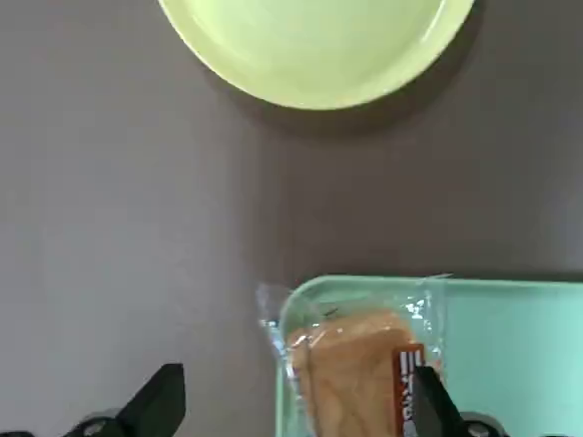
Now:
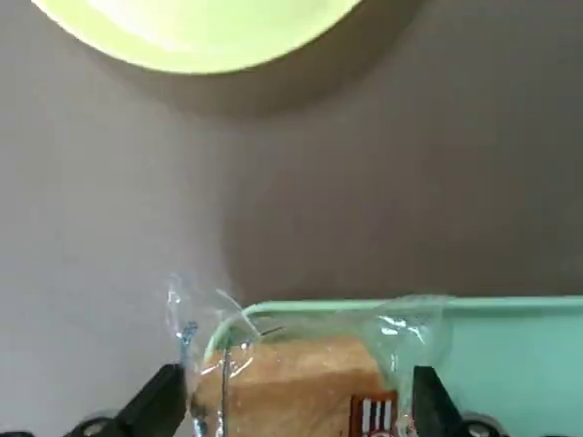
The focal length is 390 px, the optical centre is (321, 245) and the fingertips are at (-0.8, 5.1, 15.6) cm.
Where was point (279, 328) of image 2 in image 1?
[336, 309]
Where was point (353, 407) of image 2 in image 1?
[393, 357]
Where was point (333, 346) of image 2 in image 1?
[374, 317]
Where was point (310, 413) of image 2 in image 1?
[364, 363]
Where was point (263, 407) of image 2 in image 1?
[334, 362]
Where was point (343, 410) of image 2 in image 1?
[387, 359]
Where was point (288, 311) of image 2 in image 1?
[341, 286]
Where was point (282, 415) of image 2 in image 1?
[347, 366]
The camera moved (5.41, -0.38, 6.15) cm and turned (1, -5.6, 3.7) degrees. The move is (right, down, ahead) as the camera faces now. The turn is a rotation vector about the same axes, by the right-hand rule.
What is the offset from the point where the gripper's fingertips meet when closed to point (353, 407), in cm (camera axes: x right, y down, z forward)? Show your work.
In image 1: (393, 357)
Lens distortion: small
With the camera's turn undone = (393, 357) rotated by (-1, 5.6, -3.7) degrees = (441, 361)
Shift in x = 441 − 353 = 88 px
Pixels from centre = 441 − 321 = 120 px
Depth = (focal length × move right − pixels from centre × move ahead) / shift = (390 × 5.41 − 120 × 6.15) / 88 = (2109.9 − 738) / 88 = 1371.9 / 88 = 15.6 cm
Right of the camera = (x − centre x) × depth / focal length = (353 − 321) × 15.6 / 390 = 1.3 cm
Down from the camera = (y − centre y) × depth / focal length = (407 − 245) × 15.6 / 390 = 6.5 cm
From the fingertips = (right, down, depth) − fingertips = (1.3, 6.5, 15.6) − (-0.8, 5.1, 15.6) = (2.1, 1.4, 0.0) cm
Between the fingers? maybe
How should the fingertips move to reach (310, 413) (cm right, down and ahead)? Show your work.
In image 1: (364, 363)
Lens distortion: small
With the camera's turn undone = (364, 363) rotated by (-1, 5.6, -3.7) degrees = (411, 368)
Shift in x = 411 − 310 = 101 px
Pixels from centre = 411 − 321 = 90 px
Depth = (focal length × move right − pixels from centre × move ahead) / shift = (390 × 5.41 − 90 × 6.15) / 101 = (2109.9 − 553.5) / 101 = 1556.4 / 101 = 15.4 cm
Right of the camera = (x − centre x) × depth / focal length = (310 − 321) × 15.4 / 390 = -0.4 cm
Down from the camera = (y − centre y) × depth / focal length = (413 − 245) × 15.4 / 390 = 6.6 cm
From the fingertips = (right, down, depth) − fingertips = (-0.4, 6.6, 15.4) − (-0.8, 5.1, 15.6) = (0.4, 1.5, -0.2) cm
Between the fingers? maybe
